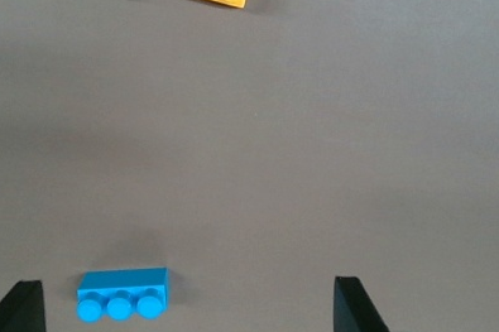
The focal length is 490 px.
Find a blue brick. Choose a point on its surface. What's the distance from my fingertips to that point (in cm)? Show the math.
Where the fingertips would meet: pixel (191, 287), depth ≈ 16.4 cm
Blue brick: pixel (119, 293), depth ≈ 52.1 cm
Forward = object depth − fingertip depth = 52.1 − 16.4 = 35.7 cm
Right of the fingertips ≈ -10.0 cm
Down from the fingertips ≈ 14.2 cm
Distance = √(forward² + right² + down²) = √(35.7² + (-10.0)² + 14.2²) = 39.7 cm
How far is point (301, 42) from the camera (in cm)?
51.4
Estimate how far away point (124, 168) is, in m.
0.534
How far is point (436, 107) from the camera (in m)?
0.532
